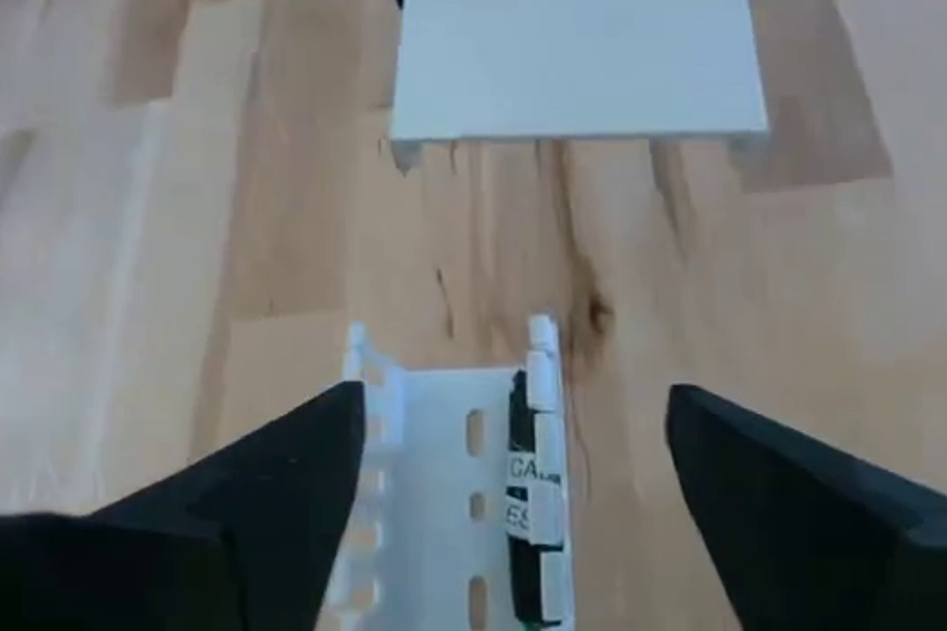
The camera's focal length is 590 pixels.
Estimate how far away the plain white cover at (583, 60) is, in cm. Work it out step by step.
Real span ~ 4.5 cm
Endpoints: (400, 60), (756, 60)
Span in pixels = 756 - 400 = 356 px
Depth = focal length * real span / span in pixels = 590 * 4.5 / 356 = 7.5 cm
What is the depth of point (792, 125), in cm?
18.1
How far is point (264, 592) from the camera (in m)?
0.066
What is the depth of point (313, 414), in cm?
8.8
